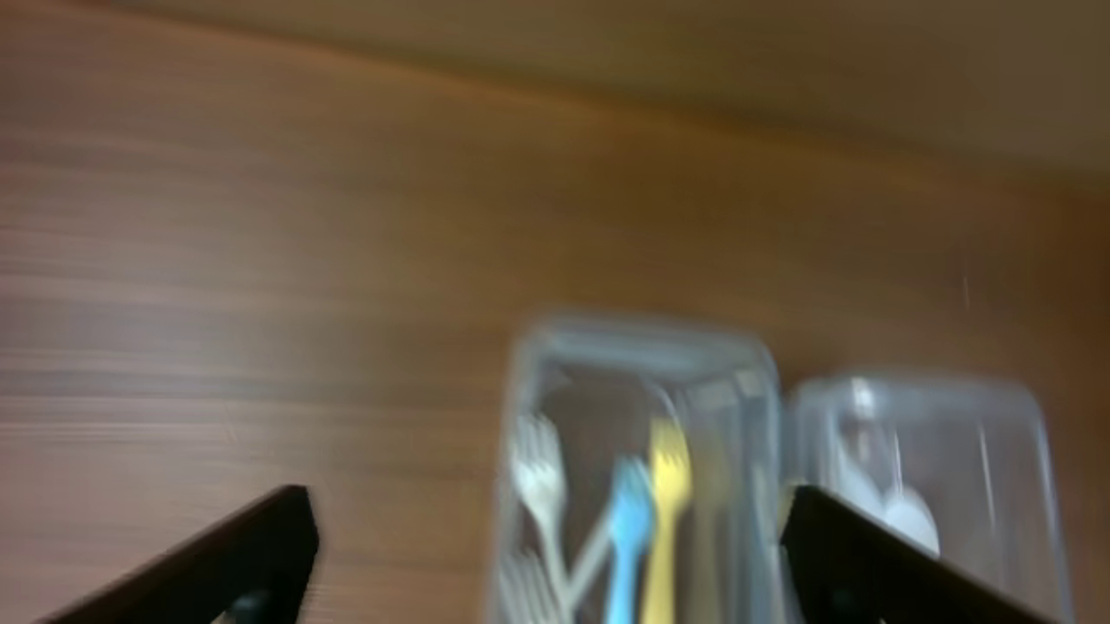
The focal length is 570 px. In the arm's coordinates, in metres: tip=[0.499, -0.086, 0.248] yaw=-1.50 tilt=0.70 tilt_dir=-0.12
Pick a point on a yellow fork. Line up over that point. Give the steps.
Yellow fork: pixel (668, 441)
Spot straight below the gripper: (487, 461)
Error right in the image ≈ 0.116 m
Error up in the image ≈ 0.013 m
Image right, in the arm's axes = (cos(yaw), sin(yaw)) = (cos(-1.50), sin(-1.50)) = (0.071, -0.997)
Image up, in the arm's axes = (-sin(yaw), cos(yaw)) = (0.997, 0.071)
Move = error right × image right + error up × image up = 0.116 × (0.071, -0.997) + 0.013 × (0.997, 0.071) = (0.021, -0.115) m
Goal = tip + move = (0.499, -0.086) + (0.021, -0.115) = (0.520, -0.201) m
Distance to move = √(0.021² + (-0.115)²) = 0.117 m
Lined up before moving (within 0.02 m)? 0.117 ≥ 0.02, so no
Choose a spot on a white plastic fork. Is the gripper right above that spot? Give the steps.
White plastic fork: pixel (533, 451)
Spot straight below the gripper: (487, 461)
Error right in the image ≈ 0.028 m
Error up in the image ≈ 0.006 m
Image right, in the arm's axes = (cos(yaw), sin(yaw)) = (cos(-1.50), sin(-1.50)) = (0.071, -0.997)
Image up, in the arm's axes = (-sin(yaw), cos(yaw)) = (0.997, 0.071)
Move = error right × image right + error up × image up = 0.028 × (0.071, -0.997) + 0.006 × (0.997, 0.071) = (0.008, -0.027) m
Goal = tip + move = (0.499, -0.086) + (0.008, -0.027) = (0.507, -0.113) m
Distance to move = √(0.008² + (-0.027)²) = 0.028 m
Lined up (within 0.02 m)? 0.028 ≥ 0.02, so no
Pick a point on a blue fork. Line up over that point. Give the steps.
Blue fork: pixel (633, 512)
Spot straight below the gripper: (487, 461)
Error right in the image ≈ 0.092 m
Error up in the image ≈ -0.031 m
Image right, in the arm's axes = (cos(yaw), sin(yaw)) = (cos(-1.50), sin(-1.50)) = (0.071, -0.997)
Image up, in the arm's axes = (-sin(yaw), cos(yaw)) = (0.997, 0.071)
Move = error right × image right + error up × image up = 0.092 × (0.071, -0.997) + (-0.031) × (0.997, 0.071) = (-0.024, -0.094) m
Goal = tip + move = (0.499, -0.086) + (-0.024, -0.094) = (0.475, -0.180) m
Distance to move = √((-0.024)² + (-0.094)²) = 0.097 m
Lined up before moving (within 0.02 m)? 0.097 ≥ 0.02, so no
